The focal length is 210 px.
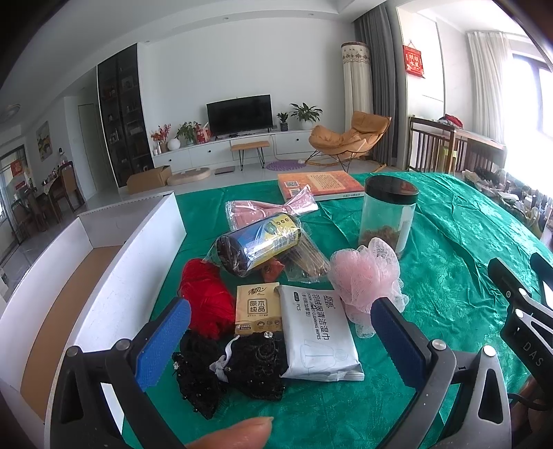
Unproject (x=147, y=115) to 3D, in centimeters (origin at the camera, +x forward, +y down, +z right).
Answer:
(219.3, -171.6, -186.5)

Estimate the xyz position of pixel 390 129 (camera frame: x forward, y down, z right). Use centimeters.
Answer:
(213.1, -133.6, 137.2)

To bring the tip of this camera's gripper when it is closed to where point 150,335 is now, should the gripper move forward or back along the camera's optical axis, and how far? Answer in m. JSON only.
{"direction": "back", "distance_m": 0.062}

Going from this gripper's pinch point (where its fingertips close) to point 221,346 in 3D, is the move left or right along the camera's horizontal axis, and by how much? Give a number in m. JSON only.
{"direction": "left", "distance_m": 0.062}

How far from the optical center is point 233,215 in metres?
0.384

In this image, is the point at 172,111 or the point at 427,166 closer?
the point at 427,166

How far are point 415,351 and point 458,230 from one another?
1.486ft

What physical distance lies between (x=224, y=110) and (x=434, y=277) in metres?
2.967

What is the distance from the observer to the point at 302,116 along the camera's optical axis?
2.535 m

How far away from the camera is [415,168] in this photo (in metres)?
2.072

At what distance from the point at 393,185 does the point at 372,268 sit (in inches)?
5.63

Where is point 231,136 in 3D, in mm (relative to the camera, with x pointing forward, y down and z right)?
(2629, -1387, -658)

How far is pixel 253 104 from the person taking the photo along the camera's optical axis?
2436 millimetres

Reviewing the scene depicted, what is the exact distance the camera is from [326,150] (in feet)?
6.294

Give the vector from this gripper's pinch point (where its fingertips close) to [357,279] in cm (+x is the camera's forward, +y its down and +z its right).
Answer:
(7.1, 0.8, 7.8)

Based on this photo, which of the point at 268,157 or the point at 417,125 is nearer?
the point at 417,125

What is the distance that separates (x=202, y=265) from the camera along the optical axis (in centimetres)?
25.8

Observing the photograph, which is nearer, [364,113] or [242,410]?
[242,410]

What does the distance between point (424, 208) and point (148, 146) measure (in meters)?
3.270

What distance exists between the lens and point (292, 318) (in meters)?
0.206

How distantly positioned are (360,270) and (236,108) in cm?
292.2

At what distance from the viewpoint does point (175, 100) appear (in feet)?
7.373

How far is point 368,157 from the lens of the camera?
2585mm

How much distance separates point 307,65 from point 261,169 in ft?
5.473

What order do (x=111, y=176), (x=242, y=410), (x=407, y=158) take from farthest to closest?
(x=111, y=176) → (x=407, y=158) → (x=242, y=410)

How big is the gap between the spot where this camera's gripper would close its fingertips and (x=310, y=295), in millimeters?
123

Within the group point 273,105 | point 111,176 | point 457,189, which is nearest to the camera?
point 457,189
